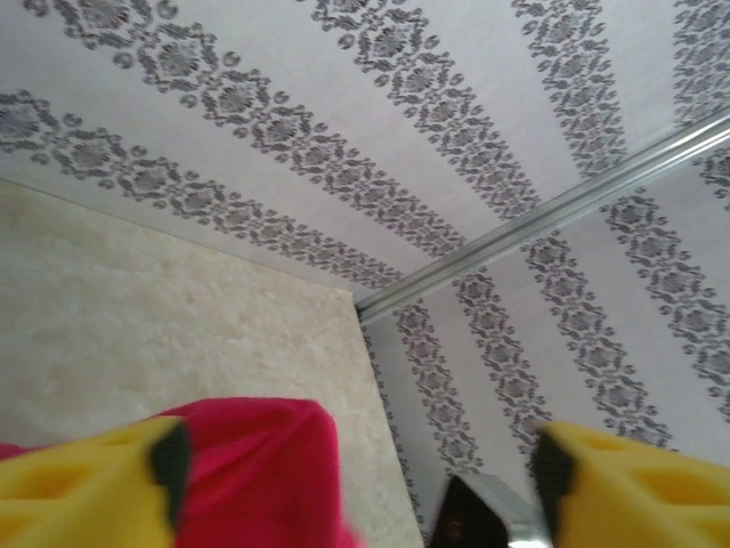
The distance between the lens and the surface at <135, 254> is 48.8 centimetres.
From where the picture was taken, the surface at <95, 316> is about 41.9 centimetres away.
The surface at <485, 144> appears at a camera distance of 56.0 centimetres.
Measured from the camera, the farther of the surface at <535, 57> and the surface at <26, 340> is the surface at <535, 57>.
